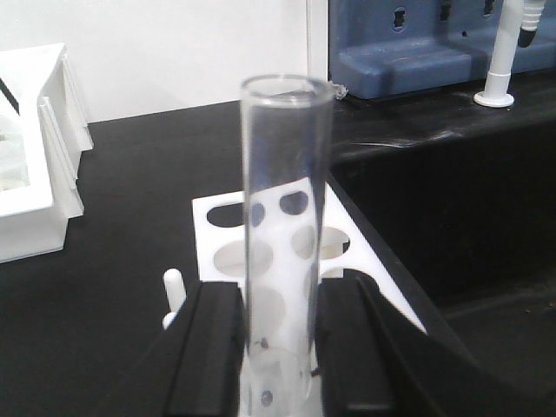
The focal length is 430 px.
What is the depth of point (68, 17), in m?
0.498
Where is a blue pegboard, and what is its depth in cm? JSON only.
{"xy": [379, 58], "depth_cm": 55.1}
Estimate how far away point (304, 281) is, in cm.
10.3
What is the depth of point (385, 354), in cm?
8.2
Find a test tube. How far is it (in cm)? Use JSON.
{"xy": [287, 109], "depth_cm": 8.6}
